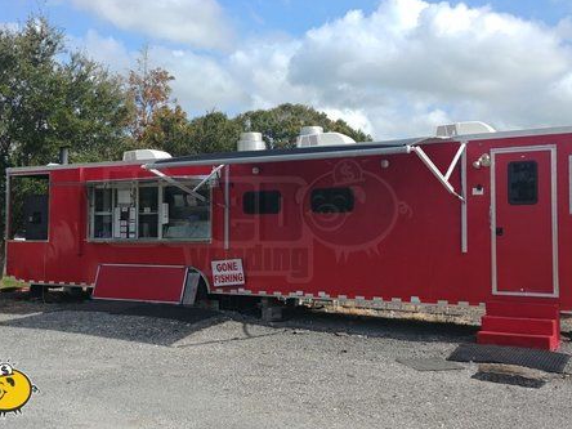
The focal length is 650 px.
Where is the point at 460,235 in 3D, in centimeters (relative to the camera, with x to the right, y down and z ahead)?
(254, 30, 965)

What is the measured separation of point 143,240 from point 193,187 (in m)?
1.41

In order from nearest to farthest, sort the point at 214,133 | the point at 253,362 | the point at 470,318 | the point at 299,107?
the point at 253,362 < the point at 470,318 < the point at 214,133 < the point at 299,107

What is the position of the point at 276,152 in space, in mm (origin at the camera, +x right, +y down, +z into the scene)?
(-155, -977, 10348)

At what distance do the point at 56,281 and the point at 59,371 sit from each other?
6.40 m

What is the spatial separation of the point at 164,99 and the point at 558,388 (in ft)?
111

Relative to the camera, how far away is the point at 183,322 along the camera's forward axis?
409 inches

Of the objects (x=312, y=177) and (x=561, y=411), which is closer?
(x=561, y=411)

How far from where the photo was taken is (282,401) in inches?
245

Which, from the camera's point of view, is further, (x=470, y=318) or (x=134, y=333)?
(x=470, y=318)

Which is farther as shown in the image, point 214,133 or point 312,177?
point 214,133

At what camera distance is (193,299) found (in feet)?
38.2

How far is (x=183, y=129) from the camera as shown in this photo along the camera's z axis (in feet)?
112

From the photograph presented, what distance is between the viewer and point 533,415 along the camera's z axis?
232 inches

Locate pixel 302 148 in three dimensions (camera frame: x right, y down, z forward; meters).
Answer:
(0.25, -1.02, 10.19)

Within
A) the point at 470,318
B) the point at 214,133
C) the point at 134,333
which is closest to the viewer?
the point at 134,333

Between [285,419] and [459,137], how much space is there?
18.6 ft

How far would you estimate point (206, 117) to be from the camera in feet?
117

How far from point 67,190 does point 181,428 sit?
9042 millimetres

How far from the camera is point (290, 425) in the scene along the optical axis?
214 inches

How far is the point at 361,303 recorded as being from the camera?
10420 mm

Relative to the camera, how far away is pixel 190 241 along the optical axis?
11.8 metres

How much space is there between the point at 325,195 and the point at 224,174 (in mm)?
1976
